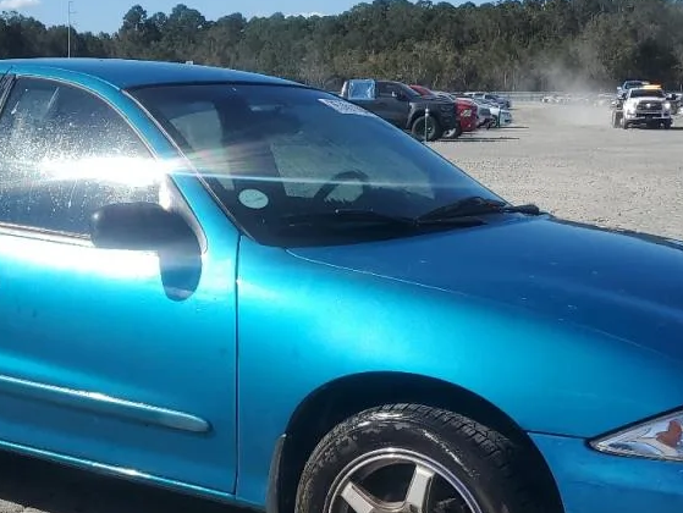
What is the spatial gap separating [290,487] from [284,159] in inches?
46.5

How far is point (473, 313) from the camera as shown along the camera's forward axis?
3.31 metres

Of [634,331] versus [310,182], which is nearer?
[634,331]

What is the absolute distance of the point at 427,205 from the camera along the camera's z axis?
4256 millimetres

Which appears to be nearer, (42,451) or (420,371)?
(420,371)

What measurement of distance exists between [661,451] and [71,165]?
6.93ft

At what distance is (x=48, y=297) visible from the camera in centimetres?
397

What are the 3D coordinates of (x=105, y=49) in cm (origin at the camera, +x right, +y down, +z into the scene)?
(-756, -659, 4138)

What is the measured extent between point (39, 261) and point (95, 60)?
1.00m

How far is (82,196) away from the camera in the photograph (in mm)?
4067

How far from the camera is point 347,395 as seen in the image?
11.5 feet

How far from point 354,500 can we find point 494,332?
58 centimetres

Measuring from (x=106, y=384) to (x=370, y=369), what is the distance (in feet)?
3.09

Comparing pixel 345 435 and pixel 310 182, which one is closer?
pixel 345 435

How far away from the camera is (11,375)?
13.3ft

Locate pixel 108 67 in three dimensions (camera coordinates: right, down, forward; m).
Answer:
(-0.81, -0.65, 4.50)

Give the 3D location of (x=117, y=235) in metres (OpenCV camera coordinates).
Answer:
(-0.65, -0.06, 3.72)

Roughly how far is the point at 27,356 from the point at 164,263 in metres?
0.63

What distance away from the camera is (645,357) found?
3.15m

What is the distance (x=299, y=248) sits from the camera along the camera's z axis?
368 centimetres

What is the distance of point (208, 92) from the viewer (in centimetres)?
444
